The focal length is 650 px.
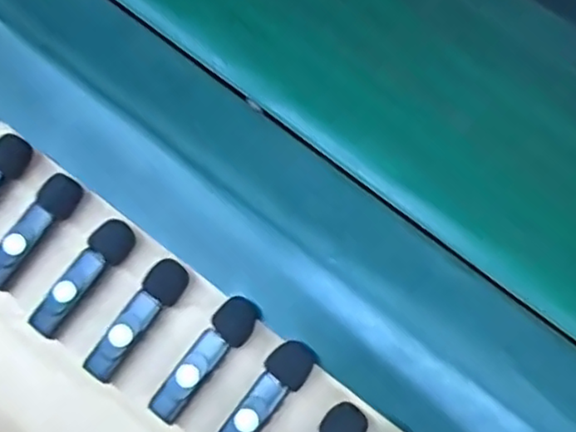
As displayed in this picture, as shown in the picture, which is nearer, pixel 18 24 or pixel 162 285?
pixel 162 285

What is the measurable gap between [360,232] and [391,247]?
0.71 inches

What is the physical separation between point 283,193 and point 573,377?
17.5cm

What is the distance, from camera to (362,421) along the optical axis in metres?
0.293

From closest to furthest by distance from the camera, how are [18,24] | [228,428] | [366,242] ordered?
[228,428], [366,242], [18,24]

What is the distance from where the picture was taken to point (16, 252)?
12.47 inches

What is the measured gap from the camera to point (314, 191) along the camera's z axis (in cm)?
35.2

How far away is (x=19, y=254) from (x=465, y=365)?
0.733ft

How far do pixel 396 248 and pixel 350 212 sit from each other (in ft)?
0.104

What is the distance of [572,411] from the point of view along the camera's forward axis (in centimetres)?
30.7

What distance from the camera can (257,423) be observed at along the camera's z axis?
294mm

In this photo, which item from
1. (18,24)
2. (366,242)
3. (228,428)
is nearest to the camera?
(228,428)

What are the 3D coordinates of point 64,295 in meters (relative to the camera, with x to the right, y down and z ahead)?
(-0.107, 0.038, 0.309)

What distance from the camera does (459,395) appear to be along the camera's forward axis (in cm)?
31.0

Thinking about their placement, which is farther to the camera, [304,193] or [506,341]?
[304,193]

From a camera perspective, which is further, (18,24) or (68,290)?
(18,24)

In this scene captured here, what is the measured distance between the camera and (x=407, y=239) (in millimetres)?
331

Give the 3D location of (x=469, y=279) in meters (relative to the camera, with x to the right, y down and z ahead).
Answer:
(0.090, 0.032, 0.321)

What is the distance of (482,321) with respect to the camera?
314 mm

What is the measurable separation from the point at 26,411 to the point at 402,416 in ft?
0.689

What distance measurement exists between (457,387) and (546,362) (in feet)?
0.143

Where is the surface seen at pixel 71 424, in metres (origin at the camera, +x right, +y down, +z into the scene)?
(-0.123, 0.119, 0.368)

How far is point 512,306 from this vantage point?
12.36 inches
